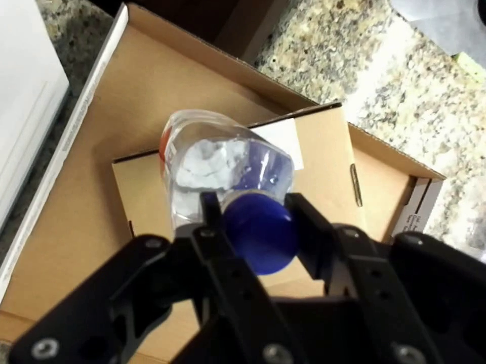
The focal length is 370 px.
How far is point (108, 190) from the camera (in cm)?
37.6
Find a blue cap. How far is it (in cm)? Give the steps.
Pixel: (261, 232)
Edge pixels: (234, 200), (289, 262)
Apparent span = √((289 - 234)² + (262 - 200)²) = 83 px
Real span ≈ 3.4 cm
Distance = focal length × real span / apparent span = 370 × 3.4 / 83 = 15.2 cm
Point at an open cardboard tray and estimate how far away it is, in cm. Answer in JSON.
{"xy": [84, 202], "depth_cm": 37.2}
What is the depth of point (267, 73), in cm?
40.9
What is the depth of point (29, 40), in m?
0.18
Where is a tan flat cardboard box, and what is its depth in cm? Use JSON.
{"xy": [333, 166], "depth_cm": 36.5}
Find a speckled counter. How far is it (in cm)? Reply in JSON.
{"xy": [312, 40], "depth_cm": 41.7}
